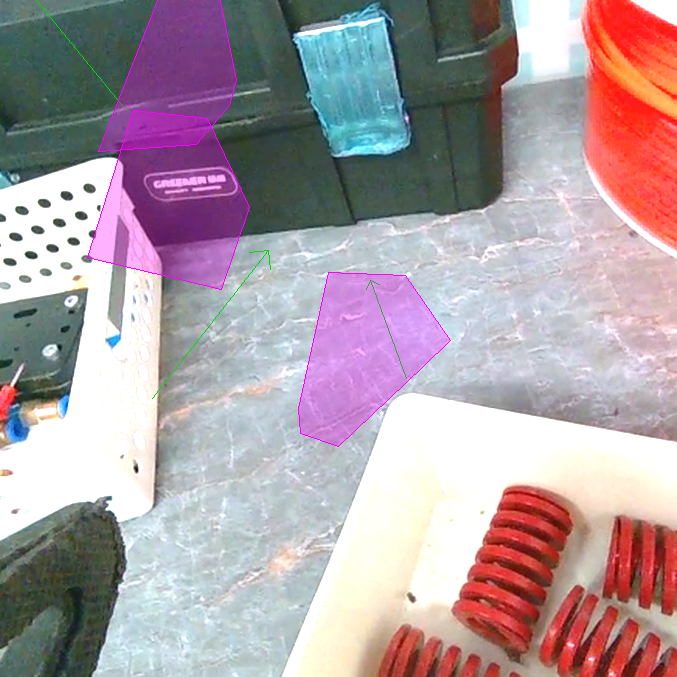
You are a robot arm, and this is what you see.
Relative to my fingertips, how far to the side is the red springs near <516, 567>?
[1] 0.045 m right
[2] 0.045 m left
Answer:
[1] 0.045 m right
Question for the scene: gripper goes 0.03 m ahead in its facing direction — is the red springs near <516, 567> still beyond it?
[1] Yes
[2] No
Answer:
[1] Yes
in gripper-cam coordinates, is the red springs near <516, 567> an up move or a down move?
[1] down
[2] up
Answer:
[1] down
